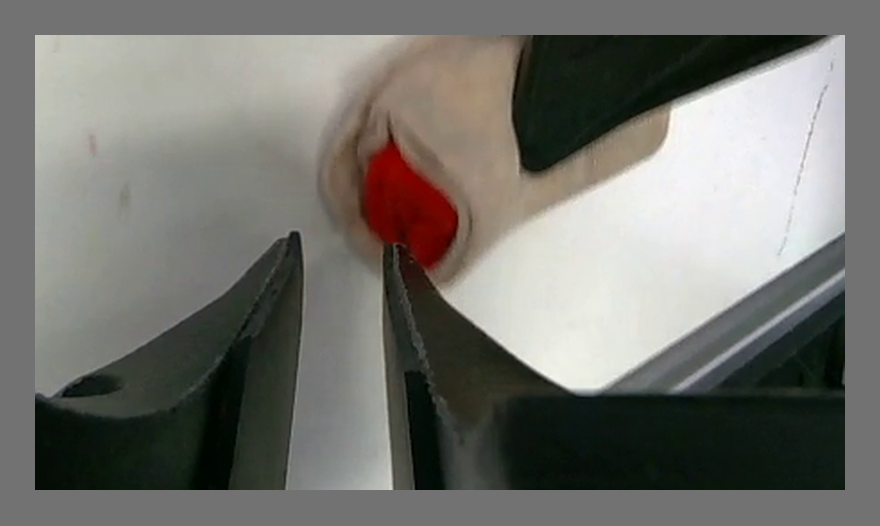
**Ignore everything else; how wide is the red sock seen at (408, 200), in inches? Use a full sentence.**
The span of the red sock seen at (408, 200) from edge to edge is 1.1in.

